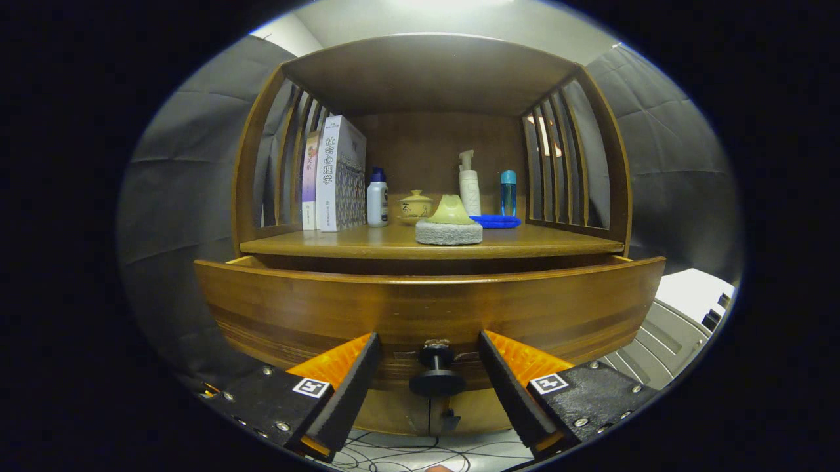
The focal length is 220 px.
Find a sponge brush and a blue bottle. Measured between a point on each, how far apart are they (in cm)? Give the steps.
Sponge brush: pixel (433, 233), depth: about 21.8 cm
Blue bottle: pixel (508, 176), depth: about 42.7 cm
Offset in the image plane: about 23.8 cm
Depth offset = 42.7 - 21.8 = 20.9 cm
Distance = sqrt(offset in the image plane^2 + depth offset^2) = sqrt(23.8^2 + 20.9^2) = 31.7 cm
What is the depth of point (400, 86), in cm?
35.2
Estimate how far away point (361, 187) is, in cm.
46.4
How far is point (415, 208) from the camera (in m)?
0.421
